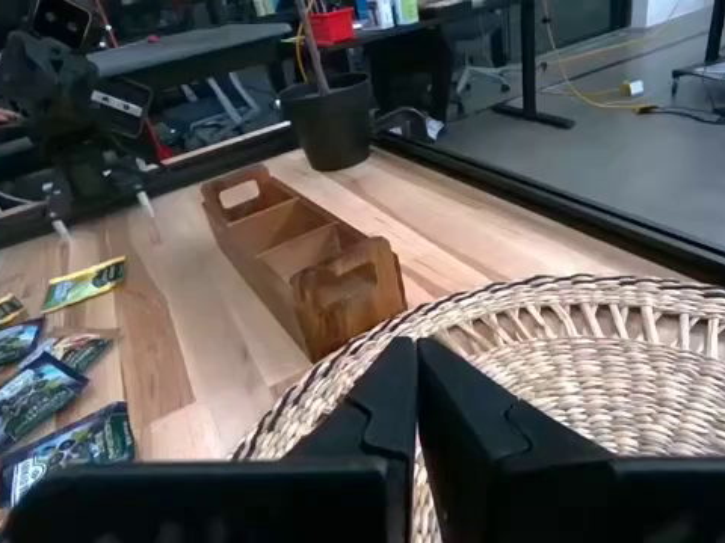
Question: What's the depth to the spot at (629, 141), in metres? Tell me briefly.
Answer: About 2.597 meters.

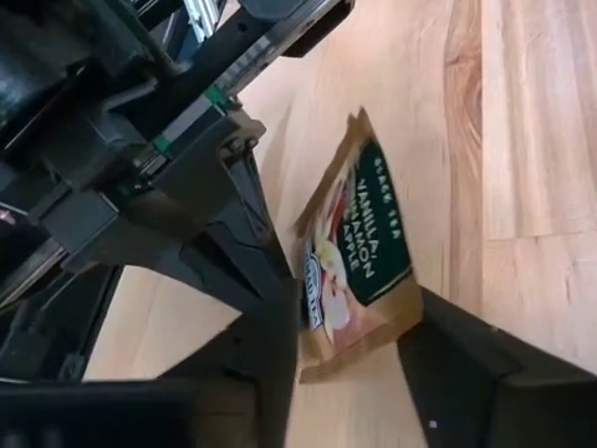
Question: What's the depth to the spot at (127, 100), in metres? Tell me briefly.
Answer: About 0.103 meters.

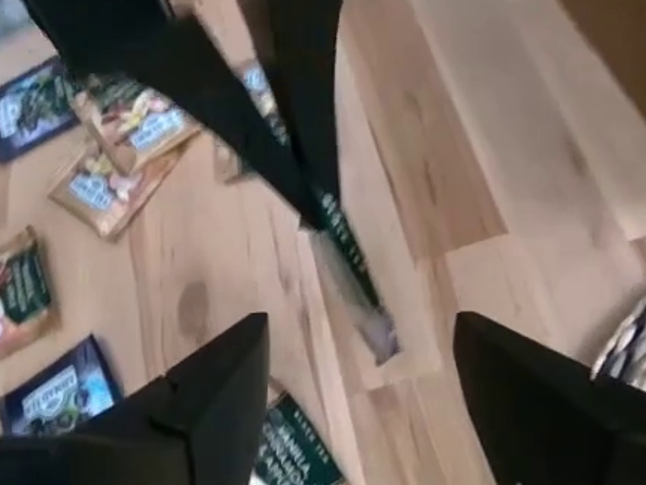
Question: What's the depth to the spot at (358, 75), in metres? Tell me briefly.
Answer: About 0.266 meters.

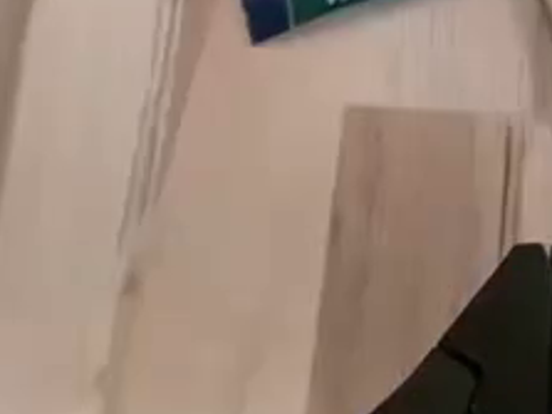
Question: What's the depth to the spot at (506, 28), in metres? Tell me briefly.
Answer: About 0.150 meters.

